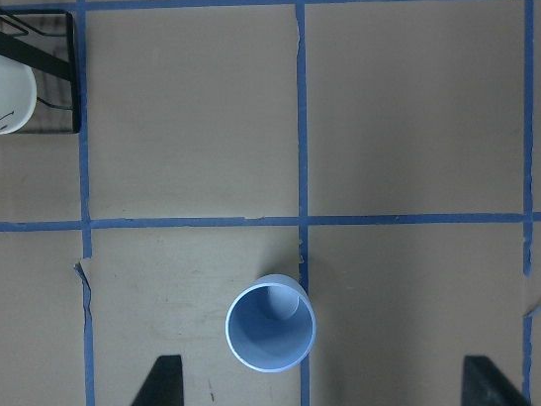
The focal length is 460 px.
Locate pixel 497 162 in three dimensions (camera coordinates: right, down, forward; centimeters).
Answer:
(24.2, -4.3, 47.8)

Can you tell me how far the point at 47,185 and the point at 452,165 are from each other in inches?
17.41

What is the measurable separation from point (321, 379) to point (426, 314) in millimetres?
135

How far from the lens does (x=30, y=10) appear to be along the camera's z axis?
1.629 ft

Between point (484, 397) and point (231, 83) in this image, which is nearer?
point (484, 397)

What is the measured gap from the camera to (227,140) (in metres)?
0.499

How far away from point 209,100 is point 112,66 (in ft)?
0.369

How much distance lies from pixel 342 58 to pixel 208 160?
18.2 cm

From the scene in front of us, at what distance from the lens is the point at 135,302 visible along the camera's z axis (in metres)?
0.514

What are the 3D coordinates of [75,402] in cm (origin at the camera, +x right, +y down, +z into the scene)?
(-22.0, 22.5, 52.4)

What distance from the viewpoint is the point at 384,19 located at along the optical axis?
48.0 cm

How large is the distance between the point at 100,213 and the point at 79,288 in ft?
0.288

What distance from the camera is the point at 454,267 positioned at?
48.7 cm

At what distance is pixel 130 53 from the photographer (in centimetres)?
50.2

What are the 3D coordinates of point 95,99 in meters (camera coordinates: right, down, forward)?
(-0.192, -0.113, 0.507)

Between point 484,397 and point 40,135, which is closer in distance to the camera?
point 484,397

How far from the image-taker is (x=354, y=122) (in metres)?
0.488

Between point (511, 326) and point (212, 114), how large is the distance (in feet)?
1.300

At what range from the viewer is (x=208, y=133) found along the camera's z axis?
500 millimetres

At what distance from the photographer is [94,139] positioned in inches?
20.03

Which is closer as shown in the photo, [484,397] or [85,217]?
[484,397]
